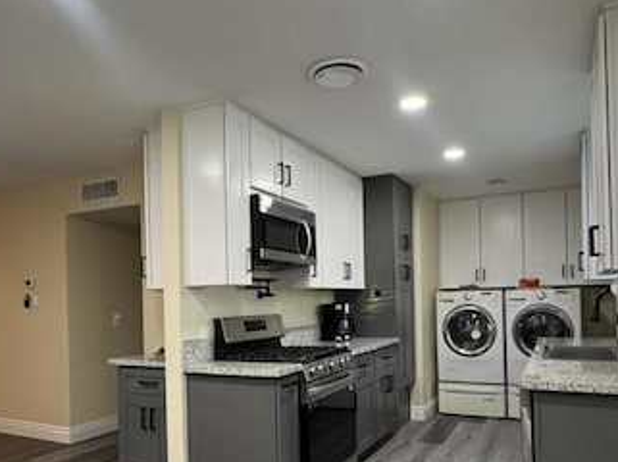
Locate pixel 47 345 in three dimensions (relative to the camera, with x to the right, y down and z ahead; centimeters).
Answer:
(-243, 109, 482)

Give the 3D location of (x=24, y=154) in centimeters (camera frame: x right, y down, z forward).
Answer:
(-214, -54, 410)

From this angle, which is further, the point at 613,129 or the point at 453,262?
the point at 453,262

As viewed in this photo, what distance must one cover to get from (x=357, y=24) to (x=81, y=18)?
3.60 ft

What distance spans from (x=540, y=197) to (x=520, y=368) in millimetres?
1845

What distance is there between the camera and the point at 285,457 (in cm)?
273

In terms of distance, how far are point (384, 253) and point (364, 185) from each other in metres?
0.67

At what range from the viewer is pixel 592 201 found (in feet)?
9.43

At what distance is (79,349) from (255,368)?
272 cm

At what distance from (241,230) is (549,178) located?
339 centimetres

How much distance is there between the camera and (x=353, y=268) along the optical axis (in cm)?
466

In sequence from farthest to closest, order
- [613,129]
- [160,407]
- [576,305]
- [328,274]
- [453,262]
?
1. [453,262]
2. [576,305]
3. [328,274]
4. [160,407]
5. [613,129]

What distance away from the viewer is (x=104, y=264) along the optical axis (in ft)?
17.0

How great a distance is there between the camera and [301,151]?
3950 mm

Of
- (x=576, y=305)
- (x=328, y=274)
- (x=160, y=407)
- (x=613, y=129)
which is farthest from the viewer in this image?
(x=576, y=305)

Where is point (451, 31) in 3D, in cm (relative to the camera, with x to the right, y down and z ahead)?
(61, -83, 237)

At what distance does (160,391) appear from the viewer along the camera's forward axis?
333 cm

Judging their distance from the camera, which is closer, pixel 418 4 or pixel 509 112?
pixel 418 4

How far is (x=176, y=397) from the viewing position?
300 centimetres

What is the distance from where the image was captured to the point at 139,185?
4475 millimetres

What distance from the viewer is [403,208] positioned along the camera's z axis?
5.21 m

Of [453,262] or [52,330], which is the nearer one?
[52,330]

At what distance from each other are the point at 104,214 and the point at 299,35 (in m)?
3.14
